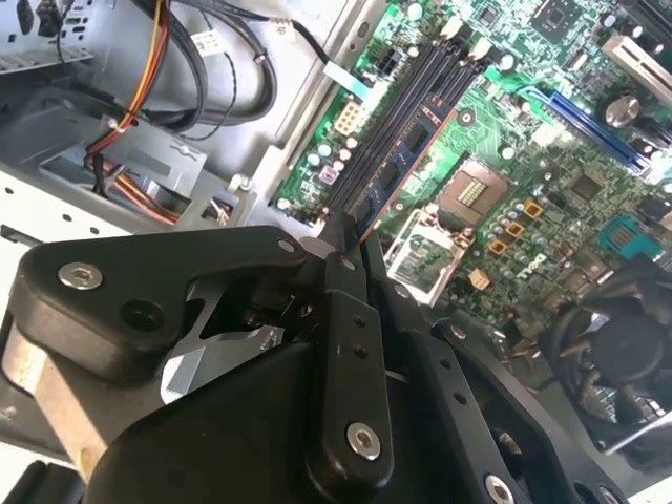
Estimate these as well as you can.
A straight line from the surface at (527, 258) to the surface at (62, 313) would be 32.1 cm long.
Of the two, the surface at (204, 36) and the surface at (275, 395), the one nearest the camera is the surface at (275, 395).
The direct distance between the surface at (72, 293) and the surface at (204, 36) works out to 23.8 cm.
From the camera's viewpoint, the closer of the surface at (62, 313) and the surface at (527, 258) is the surface at (62, 313).
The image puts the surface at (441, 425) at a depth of 7.3 cm.
